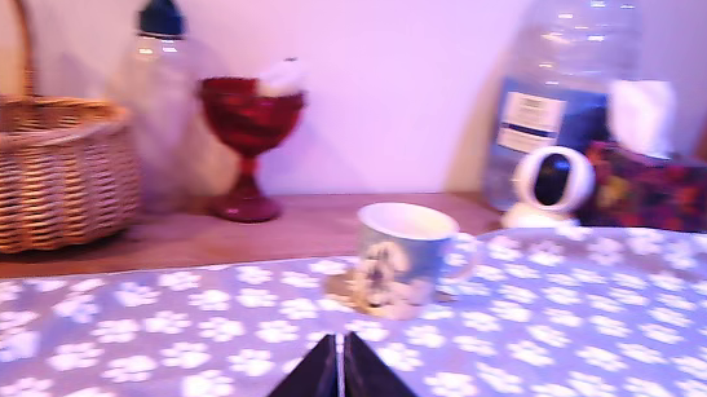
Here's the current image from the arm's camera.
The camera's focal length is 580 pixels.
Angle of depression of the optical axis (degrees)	19
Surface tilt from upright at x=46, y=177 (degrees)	1
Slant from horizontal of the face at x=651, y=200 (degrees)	87
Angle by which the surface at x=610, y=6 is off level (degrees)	81
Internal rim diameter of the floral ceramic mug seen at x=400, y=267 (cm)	7.6
